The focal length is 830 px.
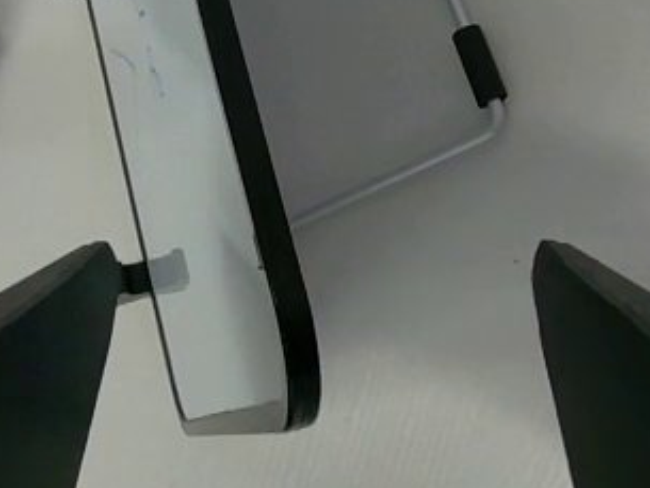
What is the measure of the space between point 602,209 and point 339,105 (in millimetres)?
104

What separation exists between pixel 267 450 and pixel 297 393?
20.3 centimetres

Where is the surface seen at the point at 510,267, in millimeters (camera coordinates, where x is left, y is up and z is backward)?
(-60, -7, -270)

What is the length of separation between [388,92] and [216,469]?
167 millimetres

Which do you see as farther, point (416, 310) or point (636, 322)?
point (416, 310)

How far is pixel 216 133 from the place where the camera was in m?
0.148

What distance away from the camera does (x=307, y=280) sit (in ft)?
1.038

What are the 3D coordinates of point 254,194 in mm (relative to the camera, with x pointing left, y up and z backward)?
(11, 8, -135)

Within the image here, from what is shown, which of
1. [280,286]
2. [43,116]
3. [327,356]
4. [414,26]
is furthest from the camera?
[43,116]

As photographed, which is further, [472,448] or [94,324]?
[472,448]

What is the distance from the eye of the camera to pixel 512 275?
0.883 ft

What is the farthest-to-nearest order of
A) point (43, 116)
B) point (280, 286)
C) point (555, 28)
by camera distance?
point (43, 116), point (555, 28), point (280, 286)

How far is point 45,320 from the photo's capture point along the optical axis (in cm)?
11.5

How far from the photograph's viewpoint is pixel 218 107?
0.463 ft

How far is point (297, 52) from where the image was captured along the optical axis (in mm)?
317

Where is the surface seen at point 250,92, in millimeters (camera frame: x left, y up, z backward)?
(13, 26, -140)

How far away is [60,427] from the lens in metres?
0.122

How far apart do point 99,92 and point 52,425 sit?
0.962 feet

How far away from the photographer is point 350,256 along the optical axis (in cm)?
30.5

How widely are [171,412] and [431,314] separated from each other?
133mm

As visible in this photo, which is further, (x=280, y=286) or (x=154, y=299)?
(x=154, y=299)

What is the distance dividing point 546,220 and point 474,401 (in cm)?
6.4

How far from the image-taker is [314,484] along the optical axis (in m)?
0.316
